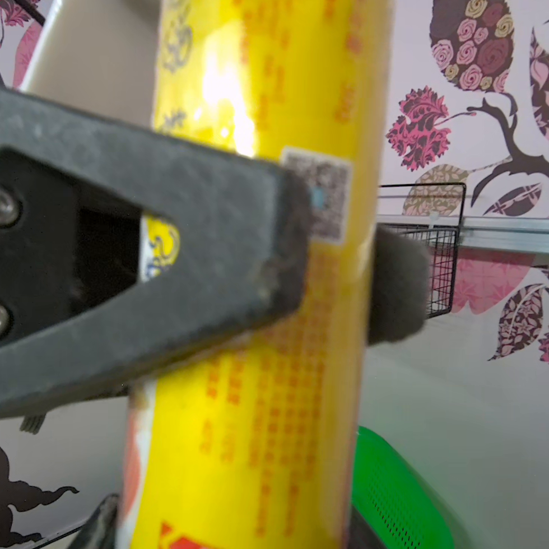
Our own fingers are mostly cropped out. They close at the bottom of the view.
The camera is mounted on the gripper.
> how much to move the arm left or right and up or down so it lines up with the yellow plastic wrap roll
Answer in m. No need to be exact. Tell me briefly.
0.01 metres right and 0.09 metres up in the gripper's frame.
